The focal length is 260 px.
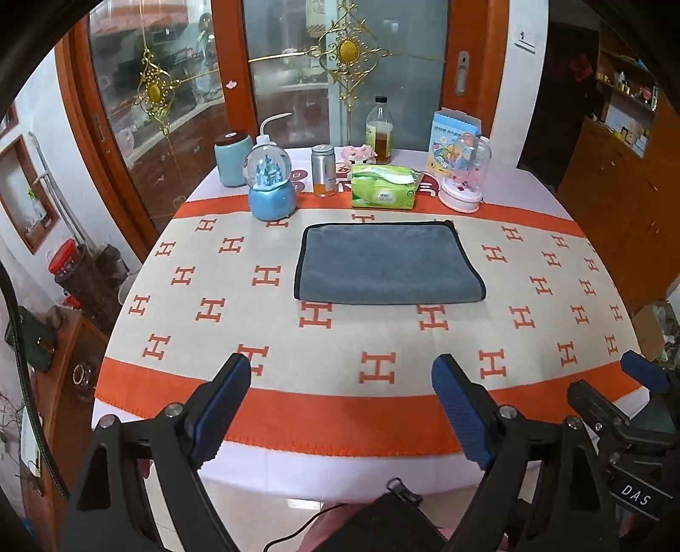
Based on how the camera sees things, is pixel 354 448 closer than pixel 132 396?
Yes

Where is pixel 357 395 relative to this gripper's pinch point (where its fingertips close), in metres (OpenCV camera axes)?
(0.024, 0.101, 0.180)

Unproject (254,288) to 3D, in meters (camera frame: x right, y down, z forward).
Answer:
(-0.139, 0.001, 0.417)

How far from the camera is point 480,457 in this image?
0.061m

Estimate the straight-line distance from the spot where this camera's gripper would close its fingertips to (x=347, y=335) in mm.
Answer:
235

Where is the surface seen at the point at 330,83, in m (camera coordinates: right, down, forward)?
(-0.025, -0.635, 0.630)

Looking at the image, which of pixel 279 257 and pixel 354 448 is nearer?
pixel 354 448

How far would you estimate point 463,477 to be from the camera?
0.766 ft

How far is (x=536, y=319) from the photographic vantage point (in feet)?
1.196

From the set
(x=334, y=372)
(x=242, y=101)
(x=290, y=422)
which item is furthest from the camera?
(x=242, y=101)

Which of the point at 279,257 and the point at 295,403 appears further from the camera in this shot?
the point at 279,257

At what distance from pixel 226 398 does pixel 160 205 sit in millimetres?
1330

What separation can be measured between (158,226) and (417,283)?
4.359 ft

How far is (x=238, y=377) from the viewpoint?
0.323ft

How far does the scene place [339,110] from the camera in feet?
2.339

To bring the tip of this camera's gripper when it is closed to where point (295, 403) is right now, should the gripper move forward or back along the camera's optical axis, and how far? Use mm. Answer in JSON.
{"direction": "forward", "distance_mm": 174}

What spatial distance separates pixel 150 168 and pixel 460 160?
3.917 ft

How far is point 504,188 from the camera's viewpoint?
2.073ft

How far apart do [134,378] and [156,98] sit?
95.8 centimetres

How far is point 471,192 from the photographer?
20.43 inches

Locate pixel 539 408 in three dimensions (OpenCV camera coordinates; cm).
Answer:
(29.8, 18.0, 27.1)

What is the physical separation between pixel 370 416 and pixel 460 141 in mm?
537

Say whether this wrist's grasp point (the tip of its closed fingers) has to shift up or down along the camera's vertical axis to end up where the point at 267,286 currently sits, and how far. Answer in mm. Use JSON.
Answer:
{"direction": "up", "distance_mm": 37}

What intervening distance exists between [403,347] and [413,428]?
0.377 feet

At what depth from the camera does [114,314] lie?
1048 mm

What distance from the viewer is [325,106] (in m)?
0.700

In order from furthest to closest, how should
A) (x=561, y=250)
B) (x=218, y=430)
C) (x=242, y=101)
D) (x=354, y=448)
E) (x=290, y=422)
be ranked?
(x=242, y=101), (x=561, y=250), (x=290, y=422), (x=354, y=448), (x=218, y=430)
